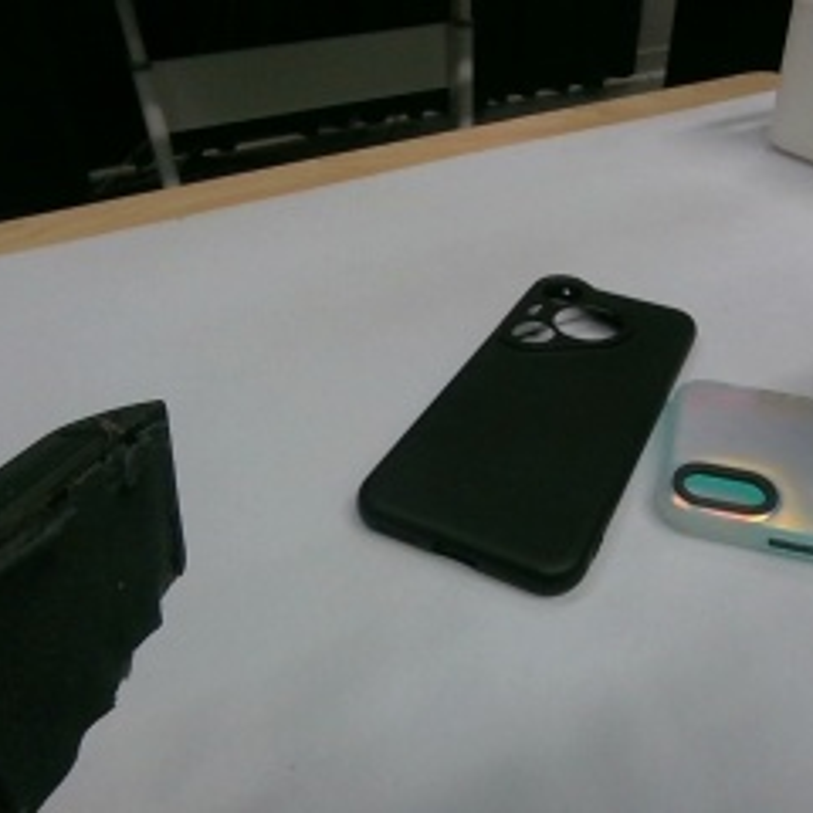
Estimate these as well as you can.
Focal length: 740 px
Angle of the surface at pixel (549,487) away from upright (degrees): 89
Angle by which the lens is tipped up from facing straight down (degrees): 51
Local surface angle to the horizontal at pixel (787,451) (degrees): 4
